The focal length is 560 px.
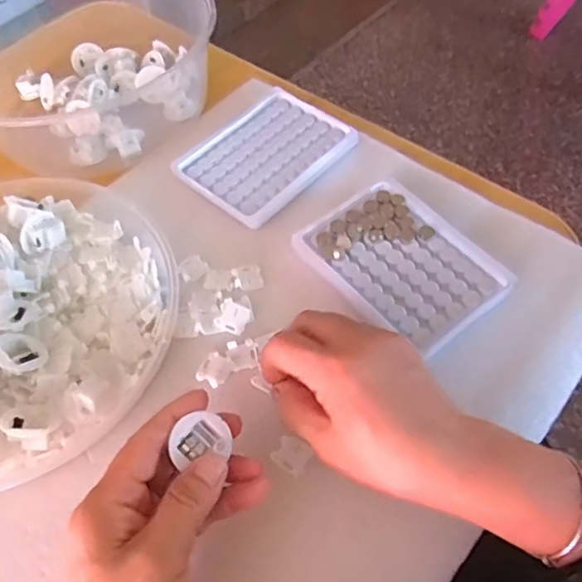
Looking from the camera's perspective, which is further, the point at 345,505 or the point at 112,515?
the point at 345,505

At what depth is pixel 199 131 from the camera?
0.494 m

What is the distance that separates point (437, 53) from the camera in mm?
1727

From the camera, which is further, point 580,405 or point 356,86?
point 356,86

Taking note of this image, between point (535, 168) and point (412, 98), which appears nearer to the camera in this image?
point (535, 168)

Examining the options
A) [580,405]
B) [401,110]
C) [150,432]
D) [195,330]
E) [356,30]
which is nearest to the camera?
[150,432]

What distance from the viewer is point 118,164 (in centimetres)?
47.9

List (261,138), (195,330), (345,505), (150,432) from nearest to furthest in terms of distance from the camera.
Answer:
(150,432), (345,505), (195,330), (261,138)

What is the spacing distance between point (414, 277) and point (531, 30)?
1.752 meters

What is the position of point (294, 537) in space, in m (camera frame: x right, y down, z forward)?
(0.002, 0.138, 0.313)

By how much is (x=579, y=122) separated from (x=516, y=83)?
215 mm

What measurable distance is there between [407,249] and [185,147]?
8.35 inches

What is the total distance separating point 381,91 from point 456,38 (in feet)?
1.206

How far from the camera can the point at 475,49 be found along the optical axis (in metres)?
1.714

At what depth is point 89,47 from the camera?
0.555m

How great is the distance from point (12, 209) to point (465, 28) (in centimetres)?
179.2

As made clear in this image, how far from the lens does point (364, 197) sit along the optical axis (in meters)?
0.422

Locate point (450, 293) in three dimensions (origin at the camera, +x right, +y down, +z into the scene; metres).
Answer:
(0.108, 0.001, 0.378)

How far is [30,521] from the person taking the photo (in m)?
0.318

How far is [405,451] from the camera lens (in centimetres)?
27.2

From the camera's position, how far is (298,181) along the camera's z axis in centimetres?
44.6

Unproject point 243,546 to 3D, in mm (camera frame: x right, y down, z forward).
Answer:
(-26, 142, 310)

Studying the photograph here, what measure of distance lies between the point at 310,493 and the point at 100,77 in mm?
416
